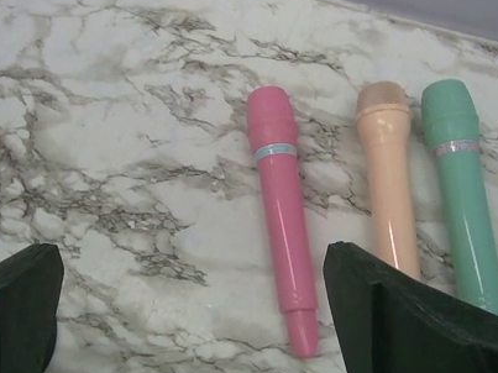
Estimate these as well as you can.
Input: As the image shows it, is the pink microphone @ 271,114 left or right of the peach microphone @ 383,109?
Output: Left.
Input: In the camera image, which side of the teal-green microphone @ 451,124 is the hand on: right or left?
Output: Left.
